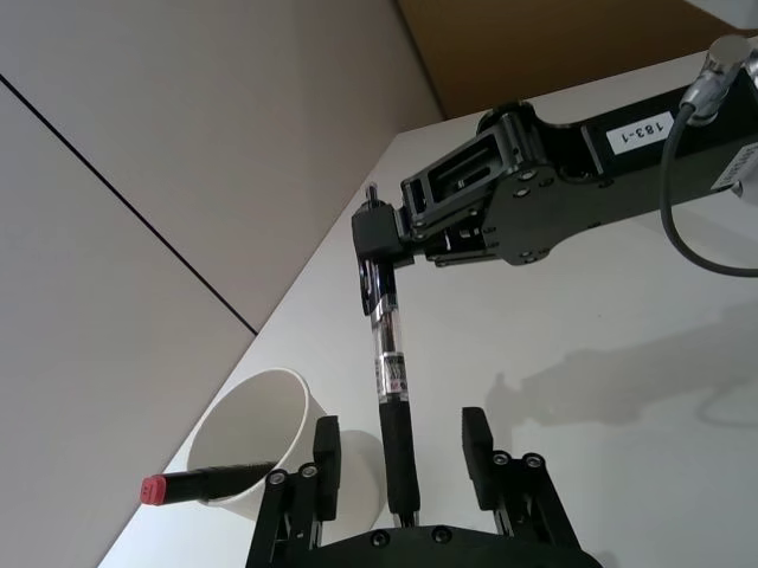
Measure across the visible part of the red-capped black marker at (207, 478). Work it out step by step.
Actual size ≈ 1.7 cm
Edges: (206, 467), (210, 499)
Size in the image = √((210 − 206)² + (499 − 467)²) = 32 px
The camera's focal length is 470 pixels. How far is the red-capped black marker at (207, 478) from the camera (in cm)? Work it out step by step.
Depth = focal length × actual size / size in the image = 470 × 1.7 / 32 = 25.0 cm
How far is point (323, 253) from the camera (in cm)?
61.4
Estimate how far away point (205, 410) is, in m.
0.501
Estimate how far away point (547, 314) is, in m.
0.376
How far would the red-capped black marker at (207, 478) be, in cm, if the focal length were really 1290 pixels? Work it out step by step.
Depth = focal length × actual size / size in the image = 1290 × 1.7 / 32 = 68.5 cm
